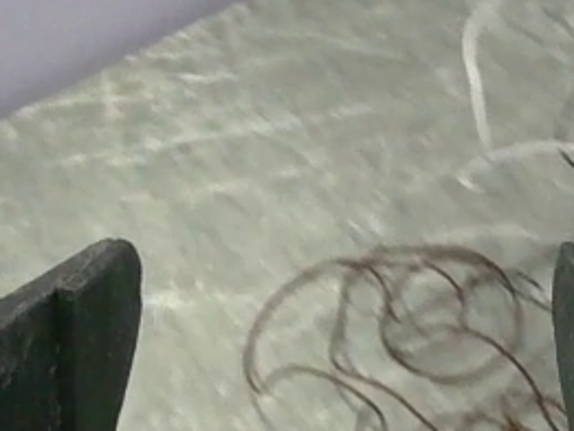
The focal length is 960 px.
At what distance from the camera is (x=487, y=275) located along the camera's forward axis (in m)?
0.441

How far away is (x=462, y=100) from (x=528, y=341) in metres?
0.147

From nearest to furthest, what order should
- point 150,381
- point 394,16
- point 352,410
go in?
1. point 352,410
2. point 150,381
3. point 394,16

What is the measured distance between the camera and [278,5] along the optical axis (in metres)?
0.593

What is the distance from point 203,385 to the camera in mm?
459

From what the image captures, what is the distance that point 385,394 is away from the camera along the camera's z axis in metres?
0.426

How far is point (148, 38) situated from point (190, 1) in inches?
1.49

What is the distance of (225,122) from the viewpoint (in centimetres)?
55.1

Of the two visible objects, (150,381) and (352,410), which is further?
(150,381)

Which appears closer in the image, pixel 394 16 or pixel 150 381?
pixel 150 381

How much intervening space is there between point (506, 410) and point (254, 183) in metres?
0.188

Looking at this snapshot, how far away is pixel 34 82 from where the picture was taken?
62.6cm

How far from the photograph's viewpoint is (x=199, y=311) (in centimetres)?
48.3

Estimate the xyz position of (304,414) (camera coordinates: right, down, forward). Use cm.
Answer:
(0.9, 8.8, 43.4)

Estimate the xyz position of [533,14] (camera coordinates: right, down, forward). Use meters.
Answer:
(0.139, -0.113, 0.521)

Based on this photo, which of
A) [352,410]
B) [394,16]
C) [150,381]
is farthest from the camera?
[394,16]

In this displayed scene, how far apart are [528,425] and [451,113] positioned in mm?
176

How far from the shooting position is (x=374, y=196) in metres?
0.487

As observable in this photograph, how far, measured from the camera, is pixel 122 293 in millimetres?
144

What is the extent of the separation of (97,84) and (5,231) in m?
0.109

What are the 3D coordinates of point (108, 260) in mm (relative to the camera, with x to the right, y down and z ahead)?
(-25, 6, 138)

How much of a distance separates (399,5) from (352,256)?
17.2 centimetres
